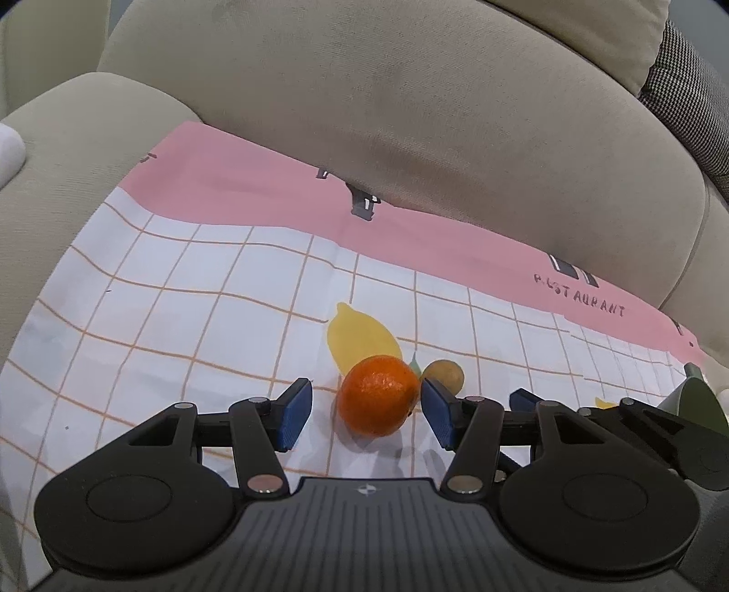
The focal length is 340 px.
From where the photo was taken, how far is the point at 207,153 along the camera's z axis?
0.953 ft

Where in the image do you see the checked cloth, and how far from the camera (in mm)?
(182, 319), 192 mm

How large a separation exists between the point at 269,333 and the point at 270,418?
0.10m

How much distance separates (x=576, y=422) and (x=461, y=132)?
1.089 ft

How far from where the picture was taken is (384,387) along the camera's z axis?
0.16m

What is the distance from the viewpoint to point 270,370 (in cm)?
18.6

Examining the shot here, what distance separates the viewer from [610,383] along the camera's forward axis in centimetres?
26.2

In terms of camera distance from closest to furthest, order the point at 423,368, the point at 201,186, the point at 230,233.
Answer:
the point at 423,368 → the point at 230,233 → the point at 201,186

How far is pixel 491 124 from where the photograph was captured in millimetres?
318

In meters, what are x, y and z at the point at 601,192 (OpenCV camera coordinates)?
(0.303, -0.144, 0.345)

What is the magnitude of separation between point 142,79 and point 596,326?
624 mm

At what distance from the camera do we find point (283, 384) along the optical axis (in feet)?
0.60

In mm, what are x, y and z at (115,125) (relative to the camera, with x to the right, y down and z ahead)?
(-252, -180, 235)

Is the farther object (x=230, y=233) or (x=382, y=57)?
(x=382, y=57)

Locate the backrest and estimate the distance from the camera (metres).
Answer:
[410,114], 0.318 metres

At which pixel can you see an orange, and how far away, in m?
(378,395), 0.157 m

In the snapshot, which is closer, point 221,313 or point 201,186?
point 221,313

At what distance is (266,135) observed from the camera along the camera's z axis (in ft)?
1.10

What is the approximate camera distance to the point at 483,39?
276 millimetres

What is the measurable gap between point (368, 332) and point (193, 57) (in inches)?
14.72
